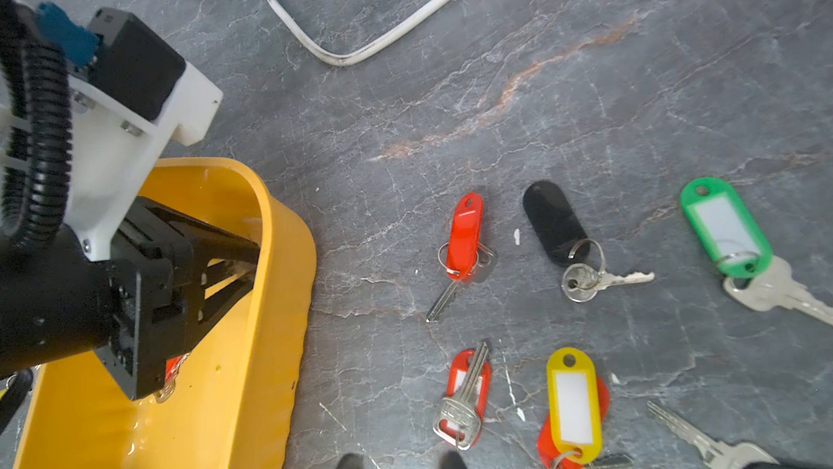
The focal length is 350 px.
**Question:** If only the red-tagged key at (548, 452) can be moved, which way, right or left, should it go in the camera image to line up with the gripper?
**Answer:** left

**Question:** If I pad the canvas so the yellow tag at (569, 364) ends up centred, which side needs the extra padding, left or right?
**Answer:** right

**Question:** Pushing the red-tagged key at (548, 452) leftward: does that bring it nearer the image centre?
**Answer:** yes

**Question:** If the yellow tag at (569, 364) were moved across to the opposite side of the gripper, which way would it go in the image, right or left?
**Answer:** left

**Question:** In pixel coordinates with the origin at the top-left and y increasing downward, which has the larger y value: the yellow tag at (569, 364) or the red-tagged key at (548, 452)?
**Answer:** the red-tagged key

